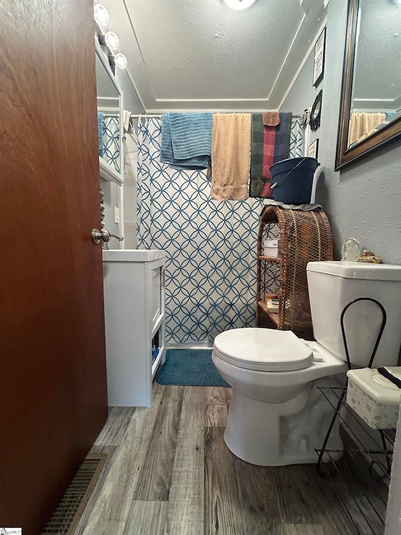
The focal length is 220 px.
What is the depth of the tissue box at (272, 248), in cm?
140.7
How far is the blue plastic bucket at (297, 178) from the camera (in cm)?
123.0
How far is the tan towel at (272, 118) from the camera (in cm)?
159.5
